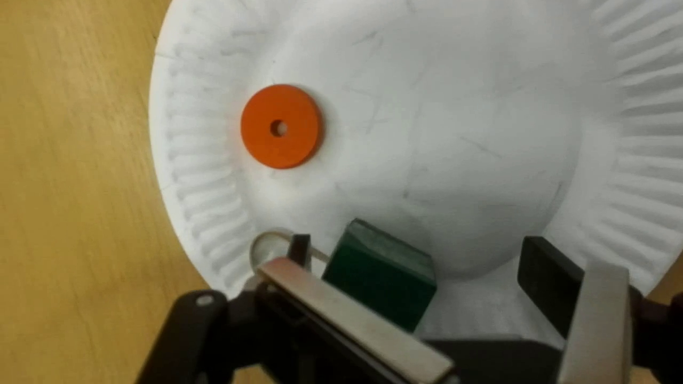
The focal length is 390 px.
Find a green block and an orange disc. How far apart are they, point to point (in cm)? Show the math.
Green block: at (378, 280), depth ≈ 15.1 cm
Orange disc: at (296, 119), depth ≈ 18.0 cm
Gap across the image ≈ 7.6 cm
Depth gap = 18.0 - 15.1 = 2.9 cm
Straight-line distance = √(gap across the image² + depth gap²) = √(7.6² + 2.9²) = 8.1 cm
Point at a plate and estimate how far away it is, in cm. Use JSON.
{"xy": [479, 106], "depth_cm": 17.2}
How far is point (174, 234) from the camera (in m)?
0.205
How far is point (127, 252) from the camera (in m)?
0.210
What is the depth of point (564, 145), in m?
0.165
